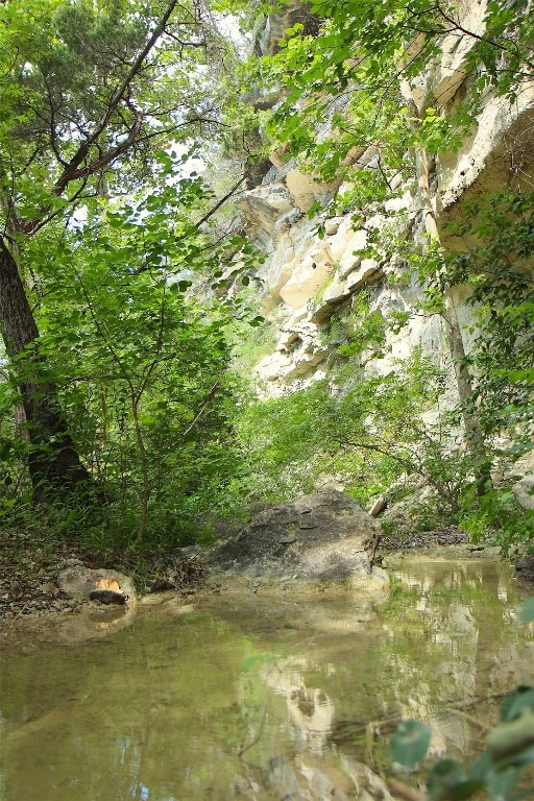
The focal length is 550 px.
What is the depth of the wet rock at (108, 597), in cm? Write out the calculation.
Edges: (89, 593), (126, 601)
Real size ≈ 30.9 cm
Size in the image = √((126 − 89)² + (601 − 593)²) = 38 px
Distance = focal length × real size ÷ size in the image = 550 × 30.9 ÷ 38 = 447.2 cm
